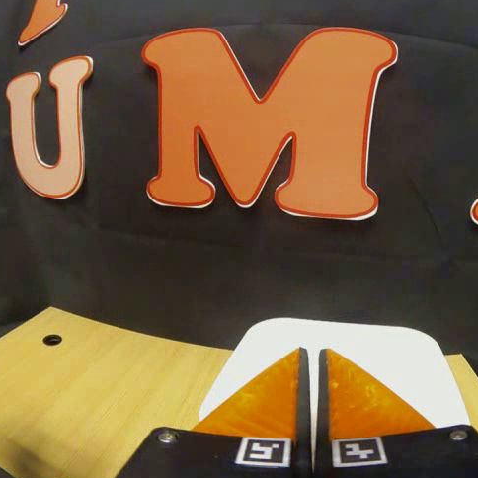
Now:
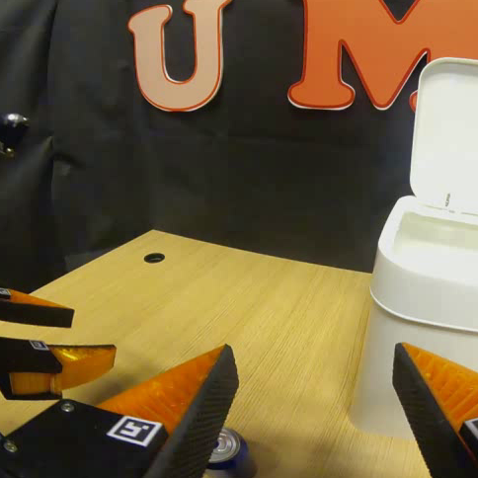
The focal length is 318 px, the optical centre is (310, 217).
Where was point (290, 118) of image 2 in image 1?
[156, 213]
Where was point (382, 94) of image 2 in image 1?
[244, 190]
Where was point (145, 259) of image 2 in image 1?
[44, 340]
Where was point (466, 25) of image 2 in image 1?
[341, 97]
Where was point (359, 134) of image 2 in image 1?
[230, 231]
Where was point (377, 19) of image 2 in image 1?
[237, 97]
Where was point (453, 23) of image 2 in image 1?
[325, 96]
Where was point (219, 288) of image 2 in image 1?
[112, 381]
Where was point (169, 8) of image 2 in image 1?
[38, 77]
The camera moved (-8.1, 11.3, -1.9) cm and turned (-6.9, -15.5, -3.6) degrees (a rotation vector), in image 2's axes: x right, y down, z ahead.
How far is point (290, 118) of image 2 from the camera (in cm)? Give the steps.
In image 1: (156, 213)
Lens distortion: too large to triangulate
Depth ≈ 51.9 cm
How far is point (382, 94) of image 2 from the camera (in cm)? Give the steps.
In image 1: (244, 190)
Lens distortion: too large to triangulate
Depth ≈ 44.2 cm
